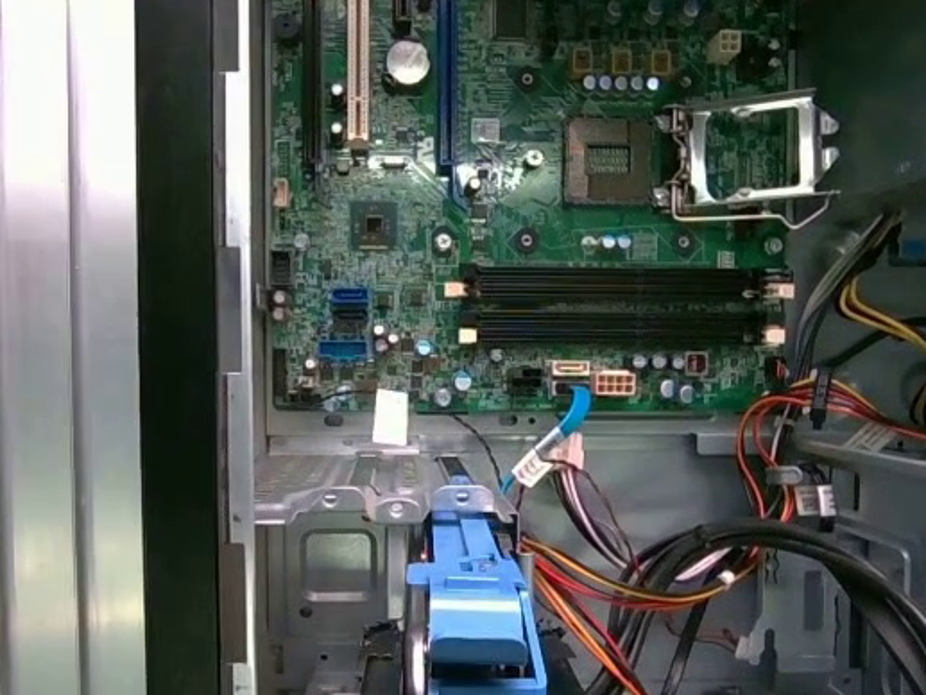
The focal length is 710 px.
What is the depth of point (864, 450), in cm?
28.1
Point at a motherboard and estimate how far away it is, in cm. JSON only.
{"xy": [480, 249], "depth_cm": 33.3}
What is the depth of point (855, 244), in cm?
33.0
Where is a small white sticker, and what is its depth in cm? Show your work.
Position in the image: (389, 427)
Endpoints: (390, 391), (390, 445)
Span in pixels = 445 - 391 = 54 px
True span: about 2.3 cm
Distance from the camera = focal length * true span / span in pixels = 710 * 2.3 / 54 = 30.2 cm
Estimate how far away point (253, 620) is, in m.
0.188
